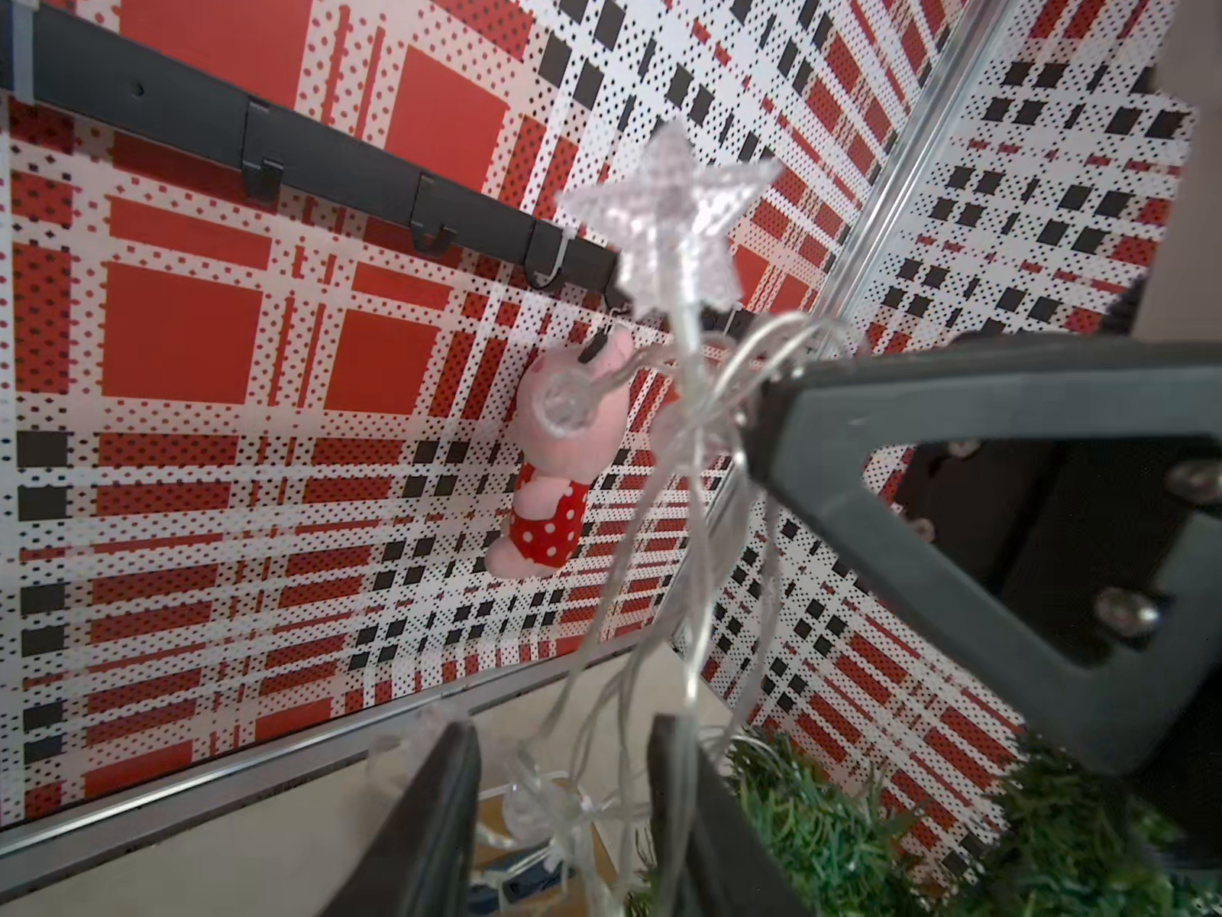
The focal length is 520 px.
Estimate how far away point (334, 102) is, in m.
0.269
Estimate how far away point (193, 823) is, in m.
0.398
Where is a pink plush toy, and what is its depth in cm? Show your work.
Location: (535, 545)
Edge pixels: (518, 445), (611, 462)
Size in pixels = √((611 − 518)² + (462 − 445)²) = 95 px
Actual size ≈ 7.5 cm
Distance from the camera = focal length × actual size ÷ size in pixels = 520 × 7.5 ÷ 95 = 41.1 cm
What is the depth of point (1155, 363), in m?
0.073
